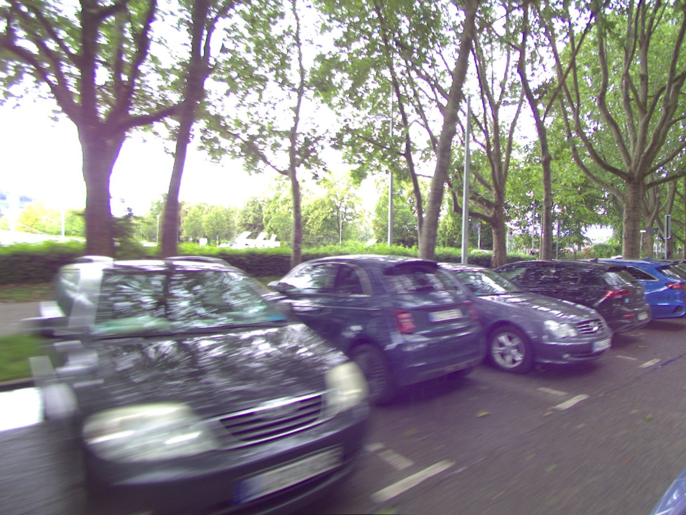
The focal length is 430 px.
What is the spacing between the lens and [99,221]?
39.7ft

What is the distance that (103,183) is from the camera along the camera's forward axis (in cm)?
1213

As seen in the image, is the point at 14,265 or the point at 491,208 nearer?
the point at 14,265

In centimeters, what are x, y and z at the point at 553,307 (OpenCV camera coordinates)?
(277, 64, 549)

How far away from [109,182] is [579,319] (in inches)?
488

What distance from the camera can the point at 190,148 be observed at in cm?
672

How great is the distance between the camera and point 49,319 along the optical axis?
281 centimetres

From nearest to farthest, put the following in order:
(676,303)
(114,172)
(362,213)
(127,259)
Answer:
(127,259) → (676,303) → (114,172) → (362,213)

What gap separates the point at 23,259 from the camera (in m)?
12.4

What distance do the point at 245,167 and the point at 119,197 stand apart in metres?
7.54

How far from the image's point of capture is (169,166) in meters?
6.57

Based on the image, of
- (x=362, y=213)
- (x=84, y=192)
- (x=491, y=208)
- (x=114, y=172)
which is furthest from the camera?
(x=362, y=213)

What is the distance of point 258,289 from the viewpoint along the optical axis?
3.72m

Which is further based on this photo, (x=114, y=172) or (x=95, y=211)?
(x=114, y=172)

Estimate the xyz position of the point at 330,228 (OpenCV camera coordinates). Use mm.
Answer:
(-1981, -4737, 72930)

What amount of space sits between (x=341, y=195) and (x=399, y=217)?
17415 mm

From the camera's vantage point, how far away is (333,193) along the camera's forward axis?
7160 centimetres

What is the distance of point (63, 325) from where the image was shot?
13.3 feet

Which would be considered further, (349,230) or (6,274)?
(349,230)

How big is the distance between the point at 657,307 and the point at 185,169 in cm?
947

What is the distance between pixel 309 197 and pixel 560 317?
2975 inches

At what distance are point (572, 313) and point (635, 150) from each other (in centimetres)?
1915

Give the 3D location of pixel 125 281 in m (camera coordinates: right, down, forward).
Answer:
(-1.89, 0.20, 3.81)
